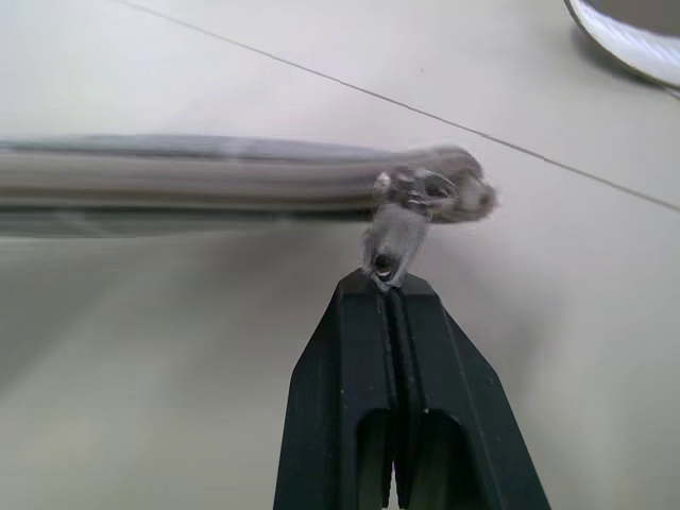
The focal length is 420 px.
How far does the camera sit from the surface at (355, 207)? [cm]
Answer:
8.9 cm
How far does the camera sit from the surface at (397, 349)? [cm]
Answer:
6.6 cm
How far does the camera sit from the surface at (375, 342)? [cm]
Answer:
6.6 cm
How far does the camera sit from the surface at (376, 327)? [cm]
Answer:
6.9 cm
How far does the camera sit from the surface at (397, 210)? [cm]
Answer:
8.3 cm
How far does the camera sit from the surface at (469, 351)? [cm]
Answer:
6.7 cm
